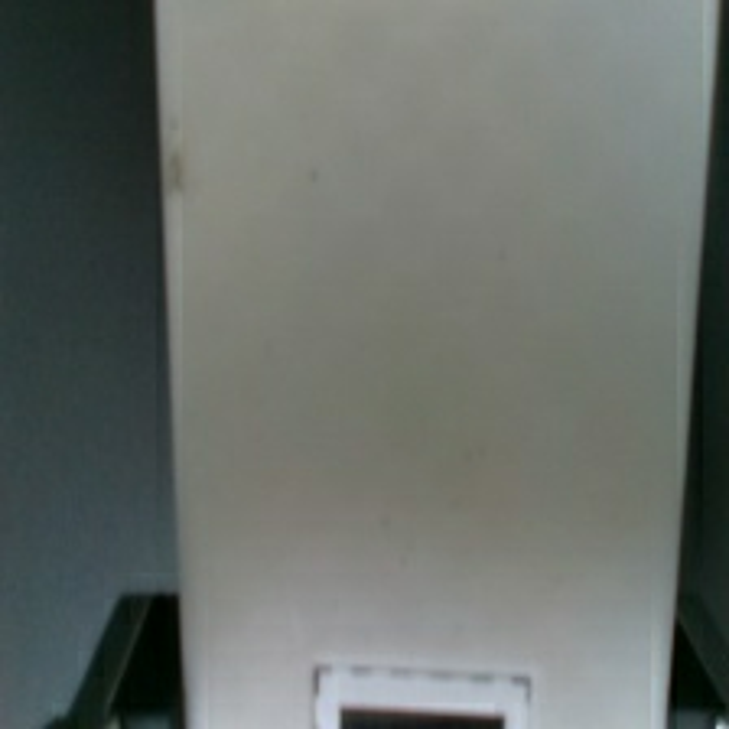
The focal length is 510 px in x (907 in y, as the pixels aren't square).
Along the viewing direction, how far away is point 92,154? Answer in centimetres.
approximately 9.2cm
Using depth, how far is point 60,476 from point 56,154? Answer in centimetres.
approximately 3.4cm
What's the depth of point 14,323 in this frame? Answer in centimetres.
approximately 9.7cm
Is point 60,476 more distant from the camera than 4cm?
yes
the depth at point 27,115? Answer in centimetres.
approximately 9.2cm
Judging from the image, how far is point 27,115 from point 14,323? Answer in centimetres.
approximately 2.2cm
